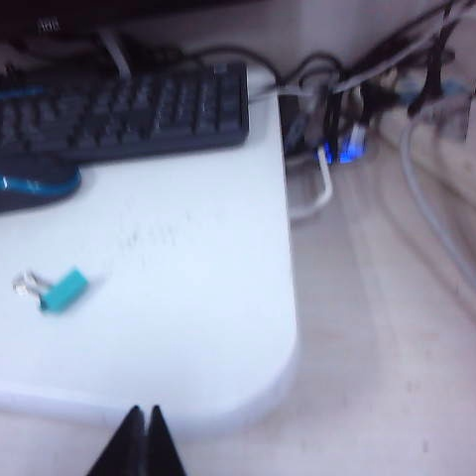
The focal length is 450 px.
How far is it from the fingertips to the teal clip?
A. 15.6 cm
B. 28.2 cm
-> A.
I need to center on the keyboard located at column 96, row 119. Shift left or right?
A. left
B. right
-> A.
Would moving the gripper 50 cm in its pointing direction leave it still before the keyboard?
A. No
B. Yes
-> A.
